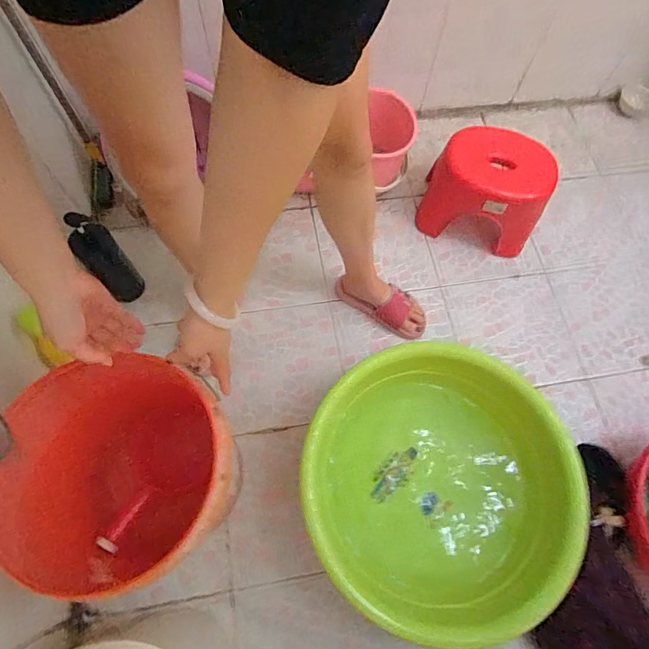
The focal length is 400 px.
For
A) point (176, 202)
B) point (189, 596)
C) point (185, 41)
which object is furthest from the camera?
point (189, 596)

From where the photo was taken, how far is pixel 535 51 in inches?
46.19

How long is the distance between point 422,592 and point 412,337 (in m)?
0.525

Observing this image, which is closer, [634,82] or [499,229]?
[499,229]

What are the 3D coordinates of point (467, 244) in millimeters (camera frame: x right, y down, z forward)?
(388, -215, 1101)

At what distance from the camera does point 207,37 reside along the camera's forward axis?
0.518 meters

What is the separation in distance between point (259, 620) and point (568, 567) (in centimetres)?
56.4

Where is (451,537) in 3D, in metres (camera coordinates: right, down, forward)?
(0.242, 0.406, 0.754)

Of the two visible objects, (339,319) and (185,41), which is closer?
(185,41)

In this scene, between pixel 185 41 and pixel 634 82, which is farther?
pixel 634 82

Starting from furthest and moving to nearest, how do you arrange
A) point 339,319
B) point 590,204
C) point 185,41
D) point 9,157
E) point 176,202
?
point 590,204
point 339,319
point 176,202
point 185,41
point 9,157

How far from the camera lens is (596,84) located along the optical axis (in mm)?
1276

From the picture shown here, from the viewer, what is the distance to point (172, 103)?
21.70 inches

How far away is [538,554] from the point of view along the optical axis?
675 millimetres

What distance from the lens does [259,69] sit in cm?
27.7

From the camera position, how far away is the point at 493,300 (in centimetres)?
105.1

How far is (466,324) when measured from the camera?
3.355 ft

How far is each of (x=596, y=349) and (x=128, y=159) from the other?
108.1cm

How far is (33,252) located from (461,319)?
0.898 meters

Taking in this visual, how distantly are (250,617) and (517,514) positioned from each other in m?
0.542

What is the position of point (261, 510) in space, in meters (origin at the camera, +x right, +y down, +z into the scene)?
(-0.132, 0.391, 0.836)

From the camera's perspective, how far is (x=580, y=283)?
1.073m

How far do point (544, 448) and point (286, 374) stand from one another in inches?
21.84
